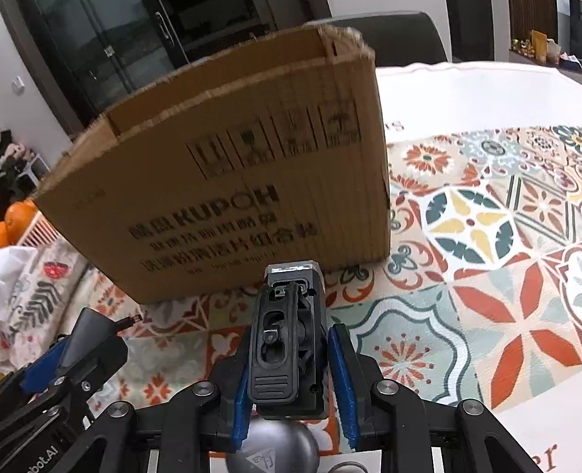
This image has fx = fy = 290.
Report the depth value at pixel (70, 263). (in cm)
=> I'd say 29.9 cm.
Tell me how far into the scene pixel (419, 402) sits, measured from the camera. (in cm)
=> Estimated at 6.3 cm.
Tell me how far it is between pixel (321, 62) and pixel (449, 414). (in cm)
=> About 13.4 cm, straight-line.
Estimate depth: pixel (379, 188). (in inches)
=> 6.1 in or so.
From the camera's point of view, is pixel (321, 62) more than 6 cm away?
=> Yes.
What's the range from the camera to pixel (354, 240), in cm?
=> About 18.9 cm.
